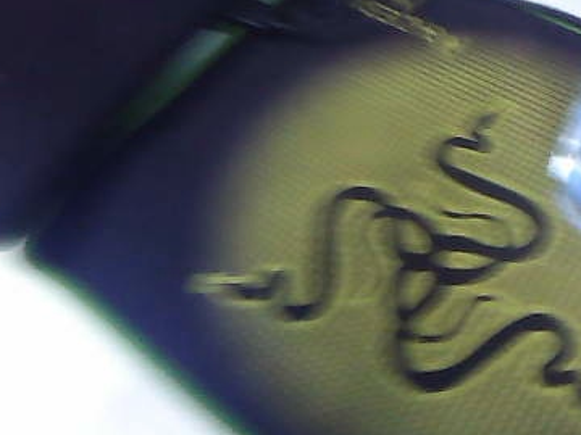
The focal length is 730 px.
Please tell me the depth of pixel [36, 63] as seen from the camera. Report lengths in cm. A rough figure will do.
34 cm.

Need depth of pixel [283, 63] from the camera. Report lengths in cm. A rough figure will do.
36 cm.

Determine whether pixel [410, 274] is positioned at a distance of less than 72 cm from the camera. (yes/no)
Yes.

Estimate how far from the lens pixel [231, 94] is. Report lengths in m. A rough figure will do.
0.35 m.

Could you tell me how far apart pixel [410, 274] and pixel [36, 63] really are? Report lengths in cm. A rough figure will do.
19 cm.

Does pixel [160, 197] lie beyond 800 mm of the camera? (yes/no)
No.

